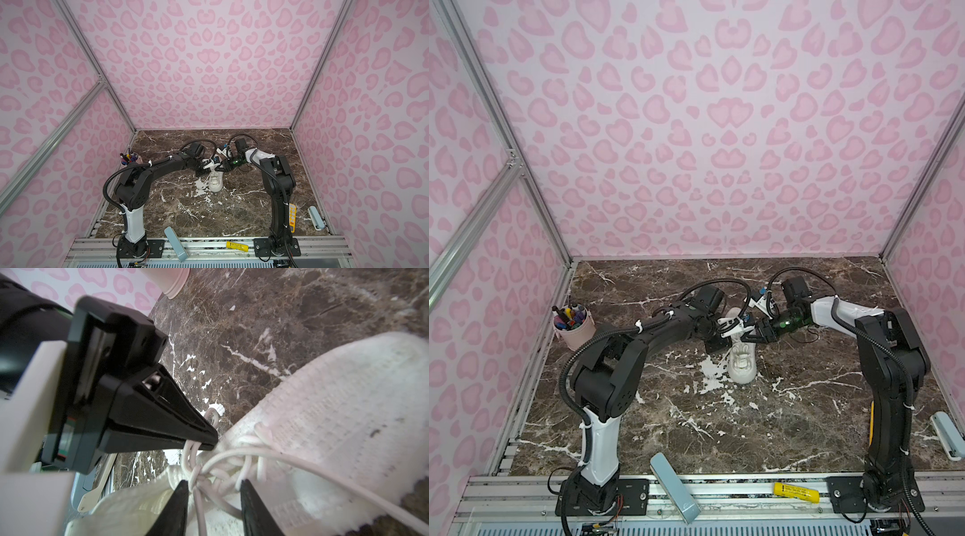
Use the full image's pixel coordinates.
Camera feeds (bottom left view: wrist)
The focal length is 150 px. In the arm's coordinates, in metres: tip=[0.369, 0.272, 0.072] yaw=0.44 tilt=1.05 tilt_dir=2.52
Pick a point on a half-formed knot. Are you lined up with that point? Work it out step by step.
Half-formed knot: at (199, 474)
Spot straight below the gripper: (216, 488)
Error right in the image ~ -0.011 m
Error up in the image ~ 0.007 m
Image right, in the arm's axes = (cos(yaw), sin(yaw)) = (cos(0.44), sin(0.44)) = (0.905, 0.426)
Image up, in the arm's axes = (-sin(yaw), cos(yaw)) = (-0.426, 0.905)
Move = error right * image right + error up * image up = -0.011 * (0.905, 0.426) + 0.007 * (-0.426, 0.905) = (-0.013, 0.002) m
Goal = tip + move = (0.369, 0.272) + (-0.013, 0.002) = (0.356, 0.274) m
Distance to move = sqrt((-0.013)**2 + 0.002**2) = 0.013 m
Lined up (within 0.02 m)? 0.013 < 0.02, so yes
